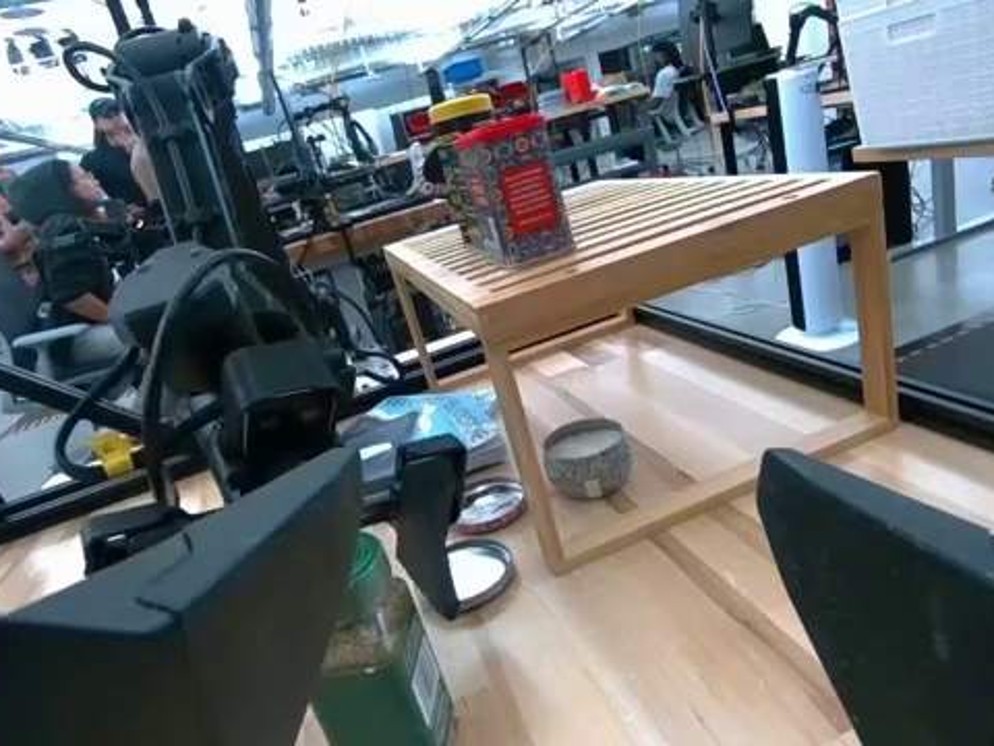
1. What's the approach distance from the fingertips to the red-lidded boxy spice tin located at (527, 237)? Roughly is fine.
about 30 centimetres
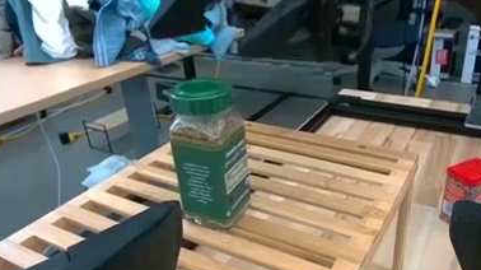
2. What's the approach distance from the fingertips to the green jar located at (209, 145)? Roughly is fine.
about 17 centimetres
